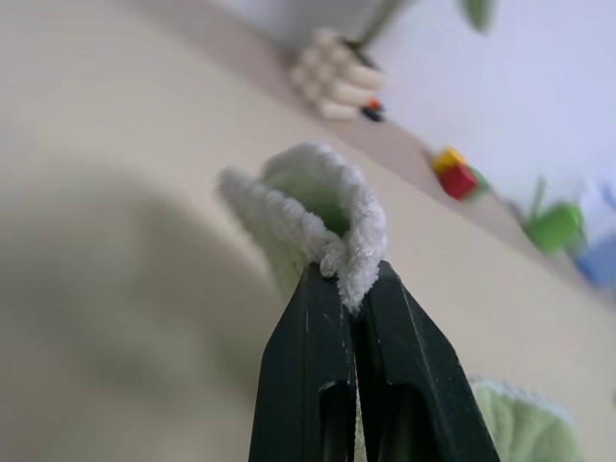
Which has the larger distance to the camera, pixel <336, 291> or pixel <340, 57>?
Pixel <340, 57> is further away.
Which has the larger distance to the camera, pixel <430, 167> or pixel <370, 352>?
Pixel <430, 167> is further away.
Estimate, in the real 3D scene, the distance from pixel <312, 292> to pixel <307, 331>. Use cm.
Close to 0.9 cm.
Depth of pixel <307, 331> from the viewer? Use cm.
Estimated at 6.3 cm.
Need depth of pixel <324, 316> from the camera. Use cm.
About 6.5 cm from the camera.
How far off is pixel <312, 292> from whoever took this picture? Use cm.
Roughly 7.0 cm.
